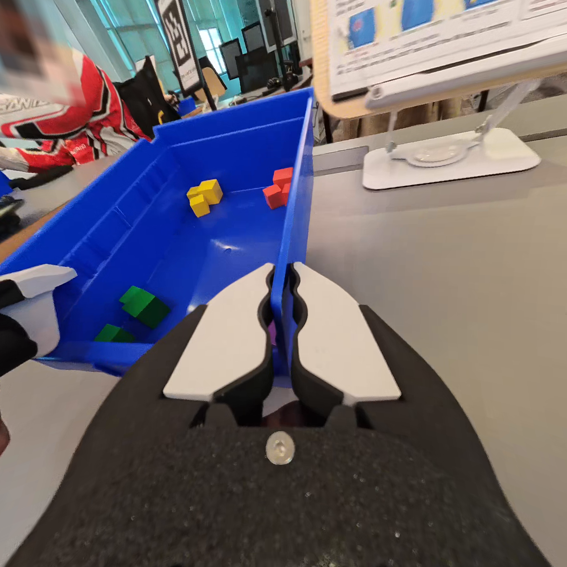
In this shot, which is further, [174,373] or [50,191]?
[50,191]

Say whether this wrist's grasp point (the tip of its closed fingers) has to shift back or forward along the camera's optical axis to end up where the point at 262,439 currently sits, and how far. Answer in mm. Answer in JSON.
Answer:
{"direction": "back", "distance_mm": 93}

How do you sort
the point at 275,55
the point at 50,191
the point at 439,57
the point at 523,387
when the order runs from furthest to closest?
the point at 275,55, the point at 50,191, the point at 439,57, the point at 523,387

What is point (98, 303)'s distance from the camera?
0.737 ft

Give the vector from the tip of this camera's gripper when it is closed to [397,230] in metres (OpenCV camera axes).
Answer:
(0.147, -0.058, 0.161)

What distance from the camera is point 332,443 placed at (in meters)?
0.050

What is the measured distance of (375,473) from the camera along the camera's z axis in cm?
4.6

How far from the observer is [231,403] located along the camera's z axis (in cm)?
6.7

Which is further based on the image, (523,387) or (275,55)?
(275,55)

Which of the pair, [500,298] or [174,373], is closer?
[174,373]

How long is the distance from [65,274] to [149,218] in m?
0.125

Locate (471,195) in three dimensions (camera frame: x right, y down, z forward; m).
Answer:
(0.247, -0.115, 0.312)

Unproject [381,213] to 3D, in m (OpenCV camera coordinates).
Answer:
(0.139, -0.099, 0.338)

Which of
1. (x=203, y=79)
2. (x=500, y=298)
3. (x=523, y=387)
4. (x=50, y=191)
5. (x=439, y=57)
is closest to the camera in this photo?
(x=523, y=387)

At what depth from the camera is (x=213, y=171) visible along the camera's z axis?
1.126 ft

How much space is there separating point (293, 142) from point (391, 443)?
1.062ft

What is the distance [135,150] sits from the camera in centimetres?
27.9

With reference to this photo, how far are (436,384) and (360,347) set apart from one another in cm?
2.2

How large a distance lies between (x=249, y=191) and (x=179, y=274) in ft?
0.537

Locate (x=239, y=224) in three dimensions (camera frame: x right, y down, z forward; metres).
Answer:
(-0.056, -0.076, 0.306)

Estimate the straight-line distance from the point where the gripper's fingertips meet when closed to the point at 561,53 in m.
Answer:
0.336

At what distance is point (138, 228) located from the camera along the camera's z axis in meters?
0.273

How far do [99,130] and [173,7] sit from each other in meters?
0.505

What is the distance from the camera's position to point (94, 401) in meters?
0.245

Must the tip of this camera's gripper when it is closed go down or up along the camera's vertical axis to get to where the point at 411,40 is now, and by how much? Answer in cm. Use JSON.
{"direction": "up", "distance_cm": 25.9}

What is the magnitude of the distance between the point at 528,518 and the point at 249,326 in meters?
0.179

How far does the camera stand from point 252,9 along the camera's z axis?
4807 millimetres
